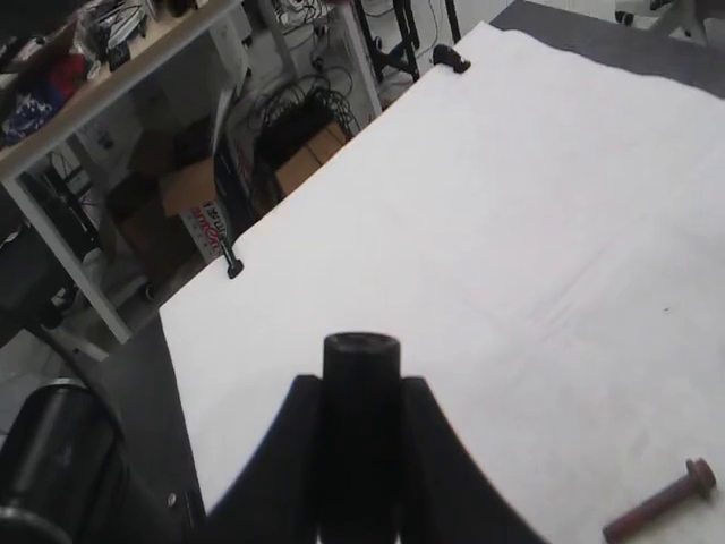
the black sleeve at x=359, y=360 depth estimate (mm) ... 107
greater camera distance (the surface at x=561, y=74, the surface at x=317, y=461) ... surface at x=561, y=74
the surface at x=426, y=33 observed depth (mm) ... 2412
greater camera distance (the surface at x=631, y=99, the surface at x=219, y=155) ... surface at x=219, y=155
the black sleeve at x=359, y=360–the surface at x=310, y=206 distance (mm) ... 567
